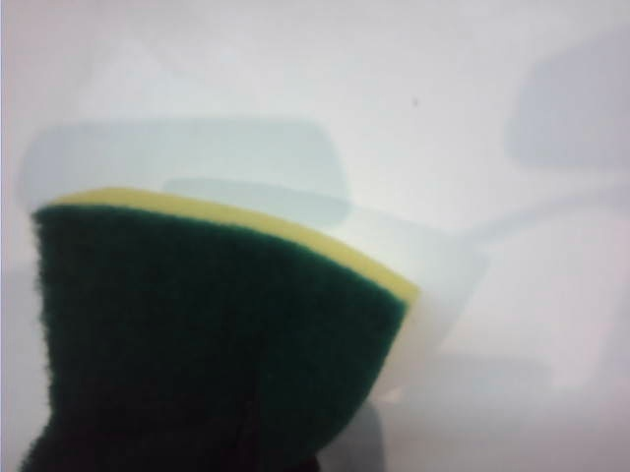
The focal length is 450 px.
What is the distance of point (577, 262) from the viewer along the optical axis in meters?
0.095

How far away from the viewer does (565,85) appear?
96 millimetres

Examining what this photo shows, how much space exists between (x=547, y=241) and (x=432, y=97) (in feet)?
0.132

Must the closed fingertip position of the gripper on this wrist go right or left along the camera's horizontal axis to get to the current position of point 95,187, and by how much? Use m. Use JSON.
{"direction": "left", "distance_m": 0.049}

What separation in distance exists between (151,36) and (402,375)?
104mm

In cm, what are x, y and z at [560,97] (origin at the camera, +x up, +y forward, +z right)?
(2.9, 9.6, 5.1)

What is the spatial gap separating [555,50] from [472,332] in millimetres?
64

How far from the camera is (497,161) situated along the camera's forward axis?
3.87 inches

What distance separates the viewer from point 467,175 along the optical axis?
0.100 meters

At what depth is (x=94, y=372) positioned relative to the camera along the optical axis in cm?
11.5

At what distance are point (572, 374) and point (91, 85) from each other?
0.441 ft

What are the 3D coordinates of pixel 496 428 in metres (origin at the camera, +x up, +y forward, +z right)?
(-0.042, 0.097, 0.038)

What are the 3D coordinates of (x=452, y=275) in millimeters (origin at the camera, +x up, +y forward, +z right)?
(-9, 100, 29)

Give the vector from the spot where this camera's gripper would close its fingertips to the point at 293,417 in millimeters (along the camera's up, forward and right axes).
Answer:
(-5, 8, 3)

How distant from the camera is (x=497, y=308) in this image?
3.84 inches

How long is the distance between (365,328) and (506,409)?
0.112 ft

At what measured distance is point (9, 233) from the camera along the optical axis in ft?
0.399

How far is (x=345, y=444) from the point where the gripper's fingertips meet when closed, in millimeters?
20

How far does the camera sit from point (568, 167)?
96mm

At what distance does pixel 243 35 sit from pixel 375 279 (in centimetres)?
6.8

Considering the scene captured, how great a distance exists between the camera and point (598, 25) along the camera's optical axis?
0.095 meters
